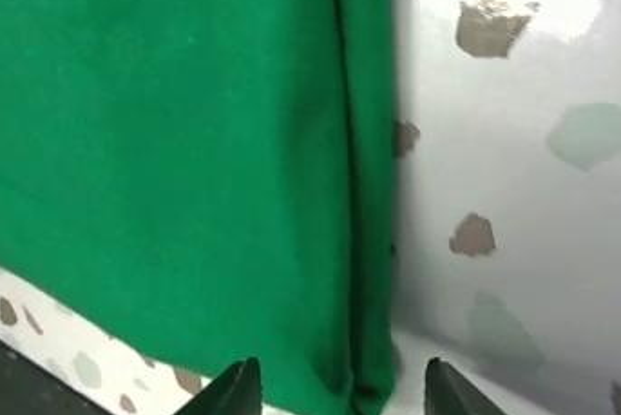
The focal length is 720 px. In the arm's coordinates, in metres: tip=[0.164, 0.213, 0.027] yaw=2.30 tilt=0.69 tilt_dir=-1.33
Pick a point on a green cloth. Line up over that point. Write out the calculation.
Green cloth: pixel (109, 51)
Going straight down, the gripper lands at: (377, 342)
Gap right in the image ≈ -0.065 m
Gap up in the image ≈ 0.056 m
Image right, in the arm's axes = (cos(yaw), sin(yaw)) = (cos(2.30), sin(2.30)) = (-0.666, 0.746)
Image up, in the arm's axes = (-sin(yaw), cos(yaw)) = (-0.746, -0.666)
Move = gap right * image right + gap up * image up = -0.065 * (-0.666, 0.746) + 0.056 * (-0.746, -0.666) = (0.002, -0.086) m
New position = tip + move = (0.164, 0.213) + (0.002, -0.086) = (0.166, 0.127) m
Length of the move = sqrt(0.002^2 + (-0.086)^2) = 0.086 m
Already lined up (within 0.02 m)? 0.086 >= 0.02, so no
